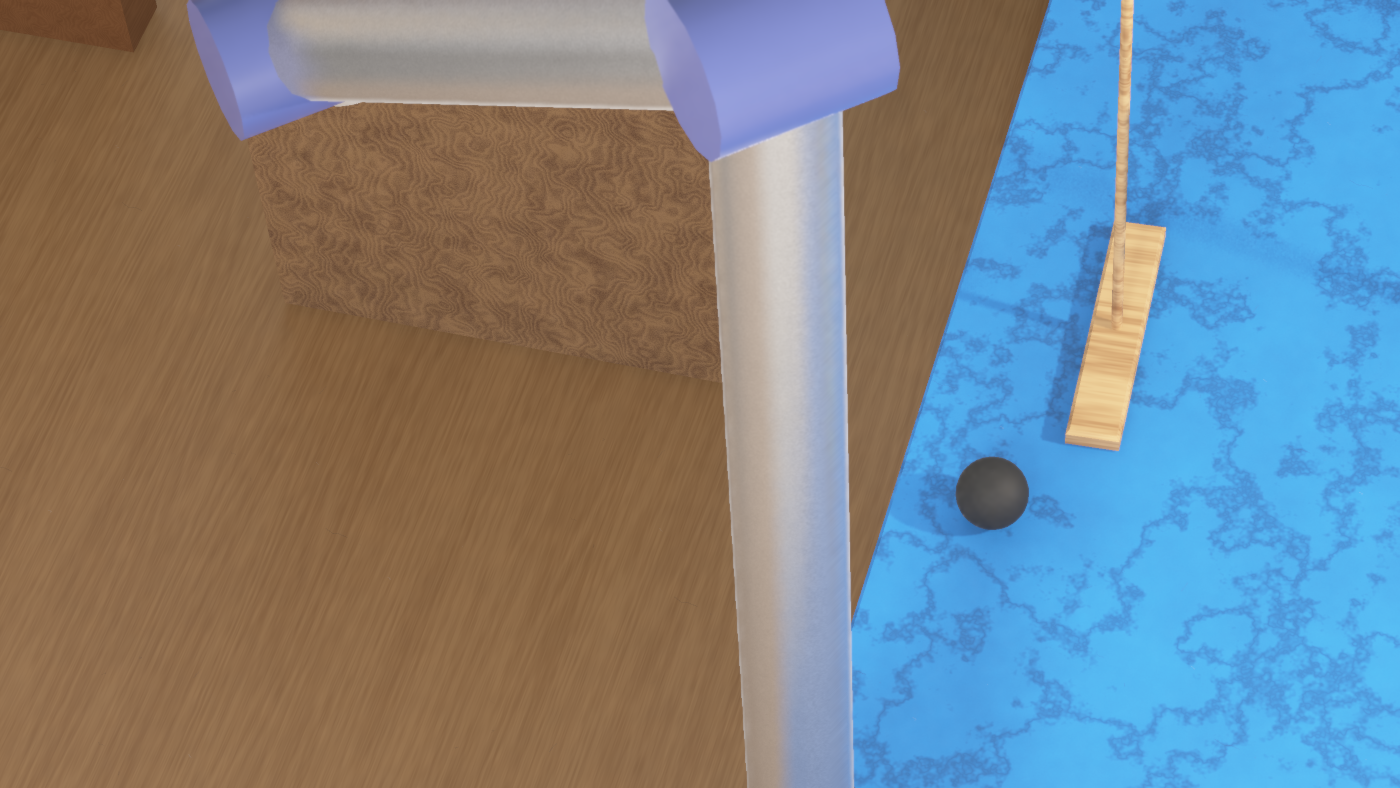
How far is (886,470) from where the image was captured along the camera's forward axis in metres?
3.288

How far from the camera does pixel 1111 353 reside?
83.79 inches

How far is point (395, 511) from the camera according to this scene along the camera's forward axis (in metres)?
3.294

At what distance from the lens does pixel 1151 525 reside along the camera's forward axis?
2066mm

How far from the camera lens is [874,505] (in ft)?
10.712

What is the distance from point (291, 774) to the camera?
3.129 meters

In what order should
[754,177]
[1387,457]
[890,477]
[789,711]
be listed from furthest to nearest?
[890,477] → [1387,457] → [789,711] → [754,177]

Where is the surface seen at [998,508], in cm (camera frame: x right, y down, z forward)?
(16.1, 6.2, 204.4)

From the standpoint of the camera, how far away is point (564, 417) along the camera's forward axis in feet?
10.984

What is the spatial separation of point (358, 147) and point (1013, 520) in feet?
4.284

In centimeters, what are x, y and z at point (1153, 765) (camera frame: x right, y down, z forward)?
(23.5, 19.3, 196.9)

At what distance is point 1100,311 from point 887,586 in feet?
0.716

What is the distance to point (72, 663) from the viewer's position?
321.4 centimetres

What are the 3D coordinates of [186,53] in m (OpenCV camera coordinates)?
(-0.495, -0.328, 3.661)

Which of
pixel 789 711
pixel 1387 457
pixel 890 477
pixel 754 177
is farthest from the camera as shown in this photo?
pixel 890 477

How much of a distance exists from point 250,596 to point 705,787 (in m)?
0.442

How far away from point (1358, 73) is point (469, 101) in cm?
95.3

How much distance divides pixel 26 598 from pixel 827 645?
5.923 feet

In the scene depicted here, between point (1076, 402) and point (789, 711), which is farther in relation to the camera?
point (1076, 402)

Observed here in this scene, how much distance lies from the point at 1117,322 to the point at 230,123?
70.2cm

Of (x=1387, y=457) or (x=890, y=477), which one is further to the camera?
(x=890, y=477)

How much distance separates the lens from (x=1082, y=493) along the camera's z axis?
208.3 cm

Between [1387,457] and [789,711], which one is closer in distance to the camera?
[789,711]
